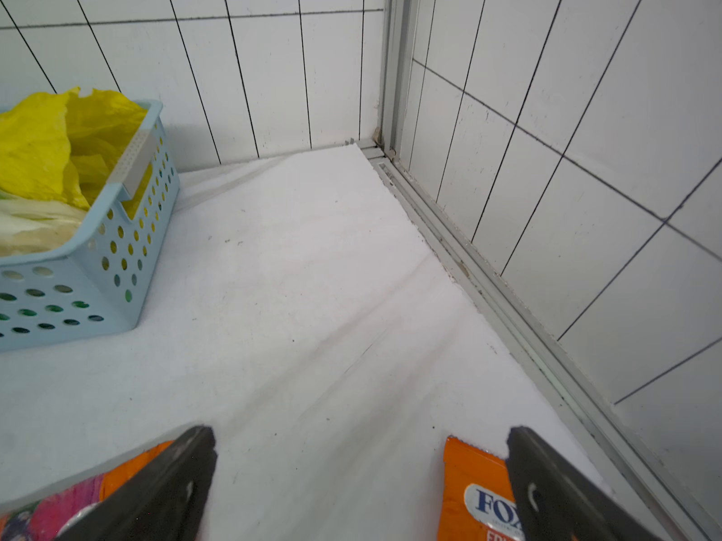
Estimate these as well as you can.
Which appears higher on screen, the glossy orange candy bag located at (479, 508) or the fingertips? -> the fingertips
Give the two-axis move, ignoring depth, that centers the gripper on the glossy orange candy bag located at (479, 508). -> 5.8 cm right / 7.7 cm down
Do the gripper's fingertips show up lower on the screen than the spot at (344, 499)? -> no
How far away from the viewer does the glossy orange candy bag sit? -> 15.0 cm
